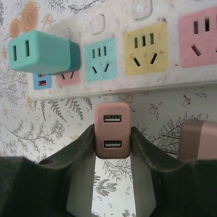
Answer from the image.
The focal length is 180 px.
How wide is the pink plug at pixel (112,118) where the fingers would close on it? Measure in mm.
approx. 25 mm
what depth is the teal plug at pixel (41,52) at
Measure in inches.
approx. 5.1 in
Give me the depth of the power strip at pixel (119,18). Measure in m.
approx. 0.140 m
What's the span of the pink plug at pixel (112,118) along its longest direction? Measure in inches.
approx. 1.6 in
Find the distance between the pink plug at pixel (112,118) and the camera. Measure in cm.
approx. 12.5 cm
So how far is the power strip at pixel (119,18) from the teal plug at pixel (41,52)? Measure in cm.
approx. 6.6 cm
